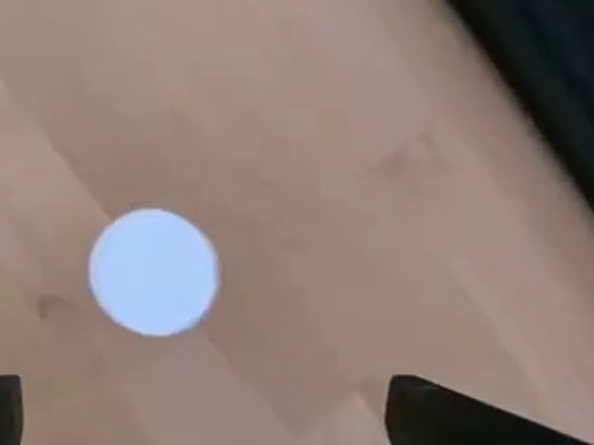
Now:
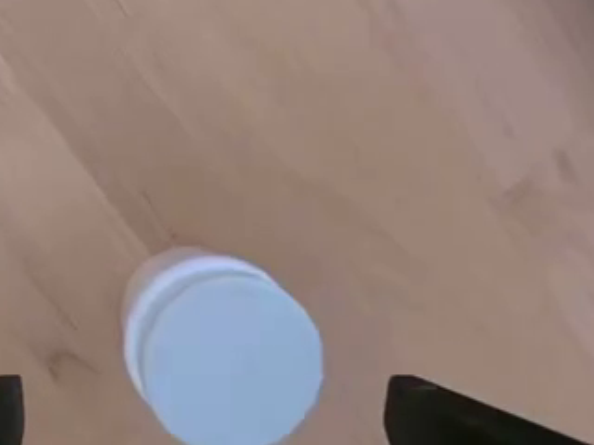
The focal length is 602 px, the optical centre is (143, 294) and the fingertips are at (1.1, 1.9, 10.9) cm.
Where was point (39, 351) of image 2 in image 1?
[32, 299]
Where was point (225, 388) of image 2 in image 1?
[153, 291]
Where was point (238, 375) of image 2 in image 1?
[162, 283]
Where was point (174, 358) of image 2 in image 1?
[117, 270]
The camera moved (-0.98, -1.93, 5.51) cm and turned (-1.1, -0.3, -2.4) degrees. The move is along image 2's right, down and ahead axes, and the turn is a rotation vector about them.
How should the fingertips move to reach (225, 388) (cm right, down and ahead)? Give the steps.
Same point in image 1: (153, 291)
Lens distortion: small
With the camera's turn undone = (153, 291) rotated by (1.1, 0.3, 2.4) degrees = (157, 280)
Parallax in y = 280 - 388 = -108 px
Pixels from centre = 280 - 294 = -14 px
Depth = (focal length × move down - pixels from centre × move ahead) / parallax = (602 × (-1.93) - (-14) × 5.51) / (-108) = (-1161.86 - (-77.14)) / (-108) = -1084.72 / (-108) = 10.0 cm
Right of the camera = (x - centre x) × depth / focal length = (225 - 143) × 10.0 / 602 = 1.4 cm
Down from the camera = (y - centre y) × depth / focal length = (388 - 294) × 10.0 / 602 = 1.6 cm
From the fingertips = (right, down, depth) - fingertips = (1.4, 1.6, 10.0) - (1.1, 1.9, 10.9) = (0.3, -0.3, -0.9) cm
Is that point where the fingertips would close? yes
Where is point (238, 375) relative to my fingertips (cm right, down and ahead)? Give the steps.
Same point in image 1: (162, 283)
Lens distortion: small
With the camera's turn undone = (162, 283) rotated by (1.1, 0.3, 2.4) degrees = (166, 272)
Parallax in y = 272 - 375 = -103 px
Pixels from centre = 272 - 294 = -22 px
Depth = (focal length × move down - pixels from centre × move ahead) / parallax = (602 × (-1.93) - (-22) × 5.51) / (-103) = (-1161.86 - (-121.22)) / (-103) = -1040.64 / (-103) = 10.1 cm
Right of the camera = (x - centre x) × depth / focal length = (238 - 143) × 10.1 / 602 = 1.6 cm
Down from the camera = (y - centre y) × depth / focal length = (375 - 294) × 10.1 / 602 = 1.4 cm
From the fingertips = (right, down, depth) - fingertips = (1.6, 1.4, 10.1) - (1.1, 1.9, 10.9) = (0.5, -0.5, -0.8) cm
Is that point where the fingertips would close? yes
